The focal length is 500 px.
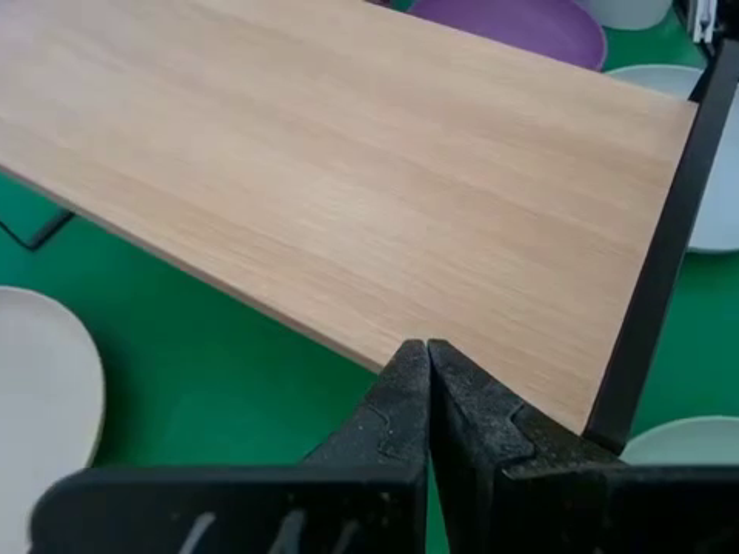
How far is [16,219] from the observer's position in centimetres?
40.9

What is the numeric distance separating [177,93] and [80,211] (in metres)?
0.079

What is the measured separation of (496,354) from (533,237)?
5.5 cm

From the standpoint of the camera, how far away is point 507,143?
0.231 metres

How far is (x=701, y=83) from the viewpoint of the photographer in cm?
23.1

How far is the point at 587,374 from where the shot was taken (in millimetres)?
171

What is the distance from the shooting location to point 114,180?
0.227 m

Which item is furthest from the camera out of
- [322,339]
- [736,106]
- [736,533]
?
[736,106]

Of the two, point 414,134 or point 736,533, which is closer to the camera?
point 736,533

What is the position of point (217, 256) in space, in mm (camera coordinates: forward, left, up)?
(203, 61, 8)

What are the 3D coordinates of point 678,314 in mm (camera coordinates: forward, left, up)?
(336, -213, -26)

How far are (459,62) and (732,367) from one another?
0.260m

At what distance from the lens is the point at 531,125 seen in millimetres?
236

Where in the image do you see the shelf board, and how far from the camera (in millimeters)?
(348, 171), 225 millimeters

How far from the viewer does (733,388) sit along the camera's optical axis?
307mm

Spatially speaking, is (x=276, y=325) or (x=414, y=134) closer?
(x=414, y=134)

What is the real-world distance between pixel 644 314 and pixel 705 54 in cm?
46.6

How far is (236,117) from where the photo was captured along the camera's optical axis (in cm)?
24.6
